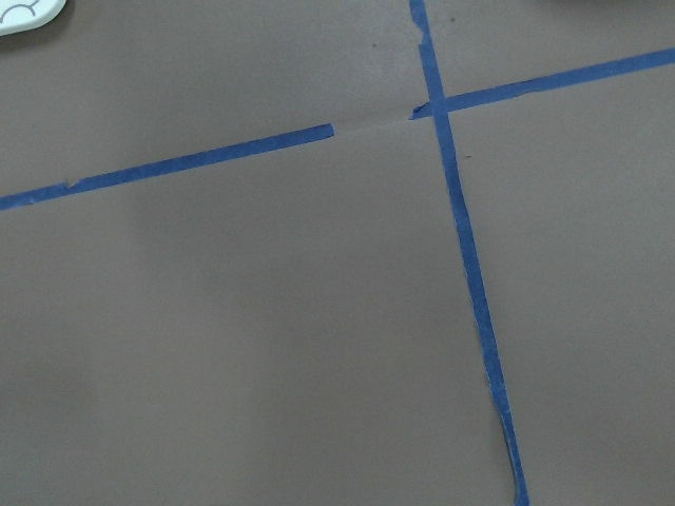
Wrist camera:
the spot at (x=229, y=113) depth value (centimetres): 34.0
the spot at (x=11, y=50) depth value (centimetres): 36.1
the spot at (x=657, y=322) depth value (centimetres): 30.3
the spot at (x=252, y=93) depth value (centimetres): 34.0
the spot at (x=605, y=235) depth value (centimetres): 30.9
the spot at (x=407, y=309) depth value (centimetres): 31.8
